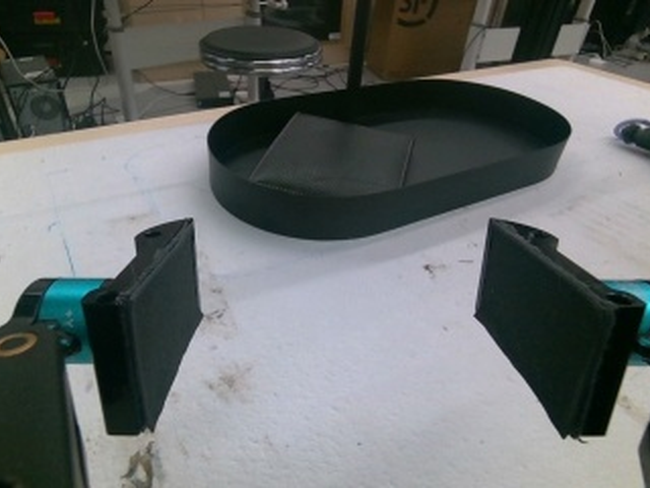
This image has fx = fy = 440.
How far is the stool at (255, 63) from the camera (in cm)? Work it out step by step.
Real size ≈ 29.6 cm
Opposite edges: (204, 63), (319, 63)
Apparent size = 319 - 204 = 115 px
Distance = focal length · real size / apparent size = 440 · 29.6 / 115 = 113.3 cm
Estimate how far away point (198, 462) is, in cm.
15.5
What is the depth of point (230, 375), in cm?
18.4
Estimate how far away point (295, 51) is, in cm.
110.3
